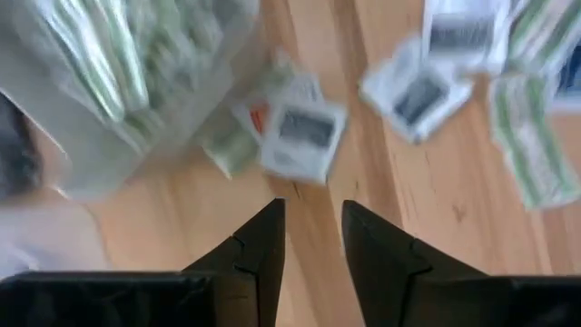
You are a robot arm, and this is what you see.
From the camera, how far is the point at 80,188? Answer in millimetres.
140
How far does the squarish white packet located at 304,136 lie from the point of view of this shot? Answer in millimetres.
201
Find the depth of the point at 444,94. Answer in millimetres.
191
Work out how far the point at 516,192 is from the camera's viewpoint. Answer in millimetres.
189
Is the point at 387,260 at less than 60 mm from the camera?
no
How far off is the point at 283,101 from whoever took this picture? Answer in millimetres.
201
